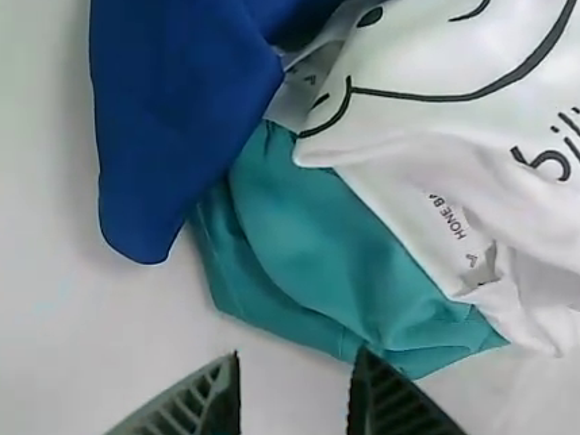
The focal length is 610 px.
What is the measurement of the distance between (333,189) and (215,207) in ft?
0.202

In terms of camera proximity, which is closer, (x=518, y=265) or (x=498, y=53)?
(x=498, y=53)

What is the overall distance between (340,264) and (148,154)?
9.0cm

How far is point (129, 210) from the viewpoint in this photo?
0.255 meters

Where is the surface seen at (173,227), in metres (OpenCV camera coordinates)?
(-0.050, 0.004, 0.262)

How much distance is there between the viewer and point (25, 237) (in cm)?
31.8

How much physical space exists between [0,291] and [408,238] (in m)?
0.220

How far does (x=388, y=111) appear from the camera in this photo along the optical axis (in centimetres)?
18.6

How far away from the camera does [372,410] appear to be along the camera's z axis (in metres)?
0.107

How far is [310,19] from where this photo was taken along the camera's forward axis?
0.244 meters

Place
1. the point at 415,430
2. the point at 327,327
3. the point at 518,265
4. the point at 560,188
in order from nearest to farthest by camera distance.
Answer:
the point at 415,430, the point at 560,188, the point at 518,265, the point at 327,327

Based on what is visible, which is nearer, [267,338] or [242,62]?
[242,62]

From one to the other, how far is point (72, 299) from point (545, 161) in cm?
23.4

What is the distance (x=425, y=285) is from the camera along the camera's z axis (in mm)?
230

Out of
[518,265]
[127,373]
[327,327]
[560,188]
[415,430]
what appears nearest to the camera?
[415,430]

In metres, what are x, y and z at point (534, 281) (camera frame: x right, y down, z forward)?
(0.088, 0.023, 0.220)

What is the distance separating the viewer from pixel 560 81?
192 millimetres

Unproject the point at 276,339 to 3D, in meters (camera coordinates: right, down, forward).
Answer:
(-0.006, 0.058, 0.286)

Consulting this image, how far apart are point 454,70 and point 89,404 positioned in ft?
0.777

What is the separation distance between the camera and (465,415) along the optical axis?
10.47 inches

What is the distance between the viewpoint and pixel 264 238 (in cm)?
25.9

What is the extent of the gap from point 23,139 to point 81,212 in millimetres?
51

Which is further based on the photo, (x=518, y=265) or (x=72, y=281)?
(x=72, y=281)
